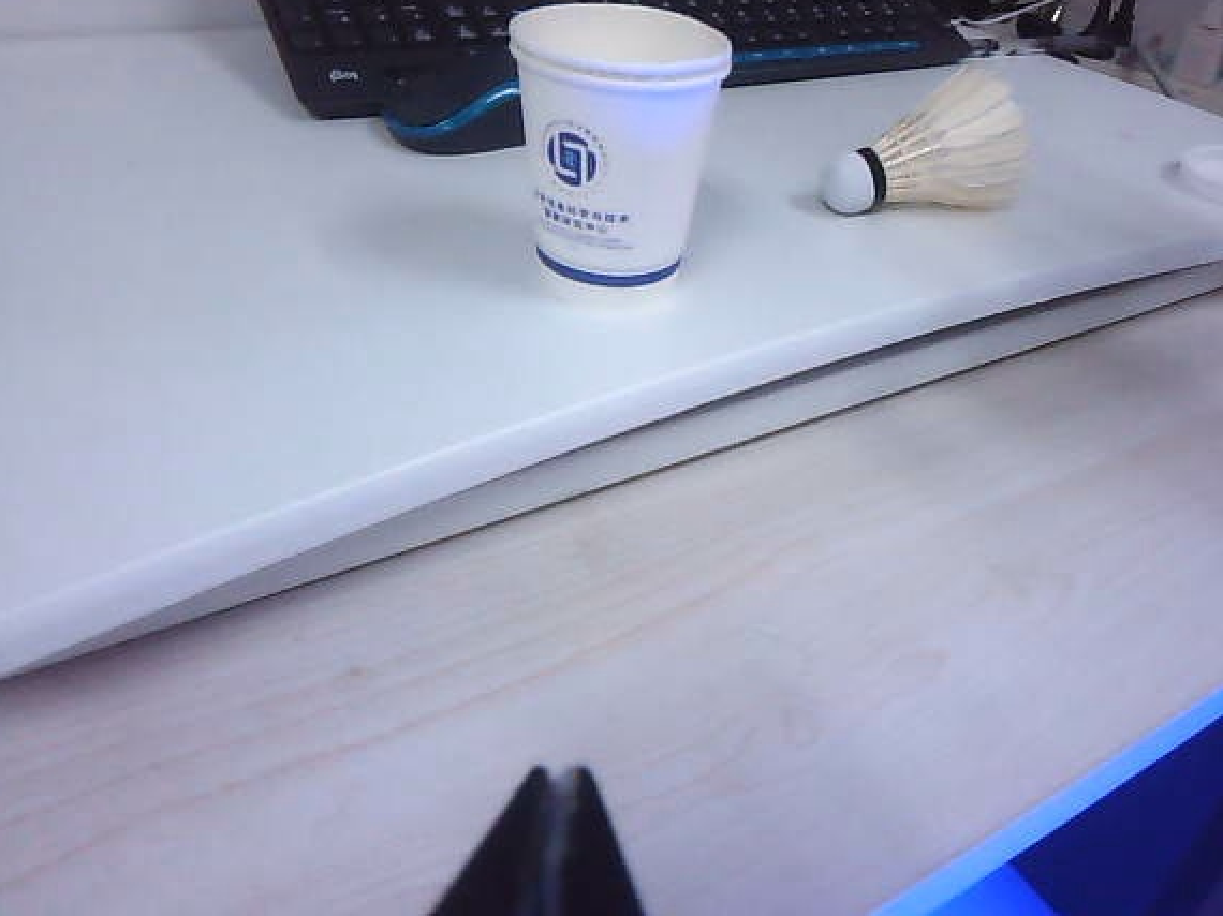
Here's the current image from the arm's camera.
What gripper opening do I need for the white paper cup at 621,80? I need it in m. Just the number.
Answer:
0.058
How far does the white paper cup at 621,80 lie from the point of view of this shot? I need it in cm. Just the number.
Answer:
28.9
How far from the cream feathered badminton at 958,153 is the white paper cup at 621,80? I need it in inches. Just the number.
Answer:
8.0
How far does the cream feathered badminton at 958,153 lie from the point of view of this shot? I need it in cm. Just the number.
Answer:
43.2
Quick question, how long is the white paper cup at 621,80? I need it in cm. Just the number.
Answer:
9.8
